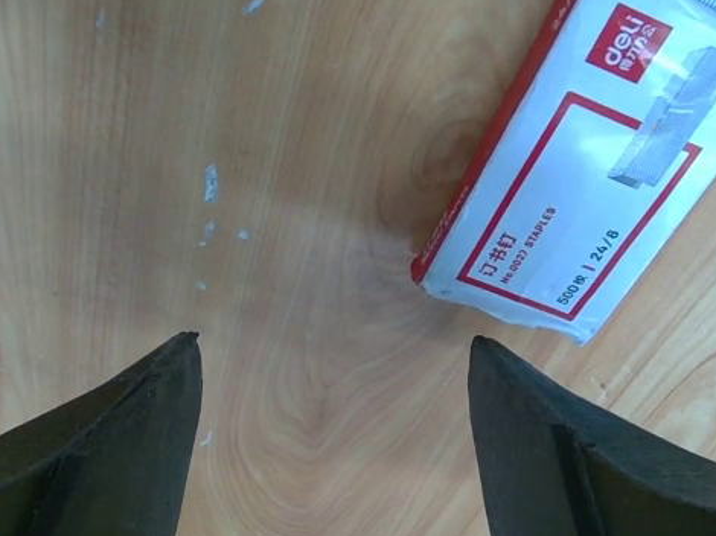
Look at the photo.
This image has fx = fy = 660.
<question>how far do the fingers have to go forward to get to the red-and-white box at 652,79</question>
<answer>0.013m</answer>
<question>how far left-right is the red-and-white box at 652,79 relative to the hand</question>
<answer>Right 0.053m</answer>
